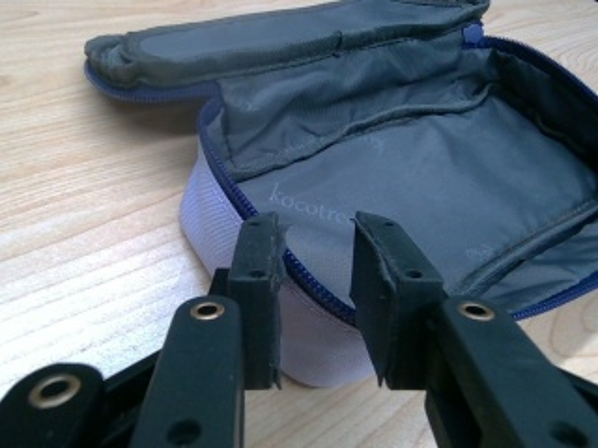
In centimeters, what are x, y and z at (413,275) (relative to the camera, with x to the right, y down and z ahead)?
(2.1, 1.0, 7.7)

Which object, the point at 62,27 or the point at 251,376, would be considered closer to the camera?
the point at 251,376

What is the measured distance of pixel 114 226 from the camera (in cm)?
15.1

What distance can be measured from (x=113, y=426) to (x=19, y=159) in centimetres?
14.4

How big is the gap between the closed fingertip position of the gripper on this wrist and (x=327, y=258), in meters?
0.03

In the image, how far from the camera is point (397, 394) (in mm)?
135

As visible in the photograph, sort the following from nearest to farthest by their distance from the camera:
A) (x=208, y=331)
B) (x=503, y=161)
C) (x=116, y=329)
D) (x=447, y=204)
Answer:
(x=208, y=331), (x=116, y=329), (x=447, y=204), (x=503, y=161)

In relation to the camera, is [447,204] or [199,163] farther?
[447,204]

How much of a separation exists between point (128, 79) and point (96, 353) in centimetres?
10.5

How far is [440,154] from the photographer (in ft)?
0.67

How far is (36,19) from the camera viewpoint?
22.0cm

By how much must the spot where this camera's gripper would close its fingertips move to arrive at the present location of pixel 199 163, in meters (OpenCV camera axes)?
(-0.037, -0.027, 0.019)

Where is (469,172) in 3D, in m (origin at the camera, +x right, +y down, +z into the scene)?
(0.083, -0.025, 0.202)

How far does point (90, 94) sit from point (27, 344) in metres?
0.13

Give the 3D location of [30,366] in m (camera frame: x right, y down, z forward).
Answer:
(-0.080, 0.043, 0.116)

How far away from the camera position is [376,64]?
203 mm

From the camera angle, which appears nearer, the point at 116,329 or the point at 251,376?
the point at 251,376

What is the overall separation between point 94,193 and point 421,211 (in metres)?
0.14

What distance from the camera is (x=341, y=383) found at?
13.1 centimetres

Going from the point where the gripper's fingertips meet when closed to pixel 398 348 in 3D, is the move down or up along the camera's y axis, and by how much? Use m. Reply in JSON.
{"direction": "down", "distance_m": 0.017}

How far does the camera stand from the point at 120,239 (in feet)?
0.49

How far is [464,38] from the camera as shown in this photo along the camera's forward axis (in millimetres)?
232

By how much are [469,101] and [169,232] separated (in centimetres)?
18.5

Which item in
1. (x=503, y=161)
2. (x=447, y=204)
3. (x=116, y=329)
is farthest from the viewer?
(x=503, y=161)

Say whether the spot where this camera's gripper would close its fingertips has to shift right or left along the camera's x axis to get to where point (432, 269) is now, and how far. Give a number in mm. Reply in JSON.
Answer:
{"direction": "right", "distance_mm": 21}

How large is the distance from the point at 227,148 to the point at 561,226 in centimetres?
15.3

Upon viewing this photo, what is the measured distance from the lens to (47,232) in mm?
143
